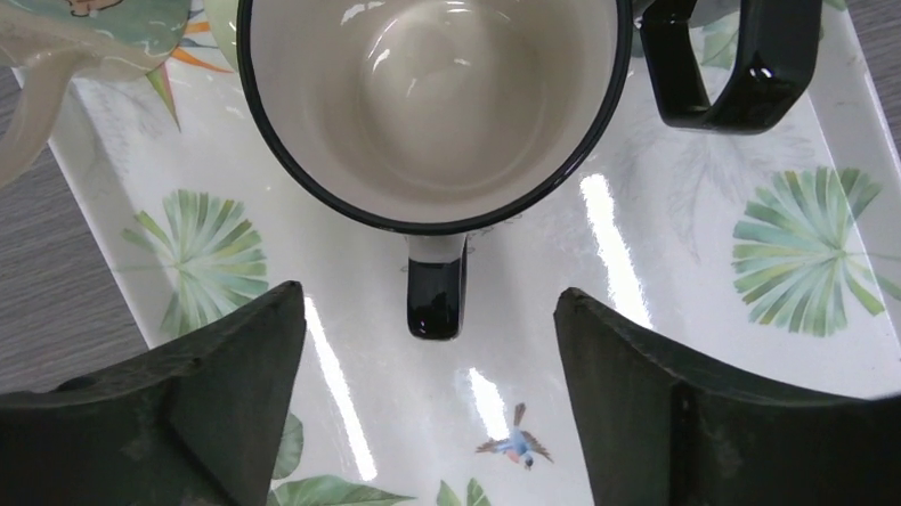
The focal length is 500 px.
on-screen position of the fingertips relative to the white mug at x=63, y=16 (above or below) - Below
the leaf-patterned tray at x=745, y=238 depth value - 7.9 inches
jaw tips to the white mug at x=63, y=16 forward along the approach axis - 2.8 inches
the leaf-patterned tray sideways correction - Right 5.1 inches
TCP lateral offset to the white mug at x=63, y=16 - Left 4.6 inches
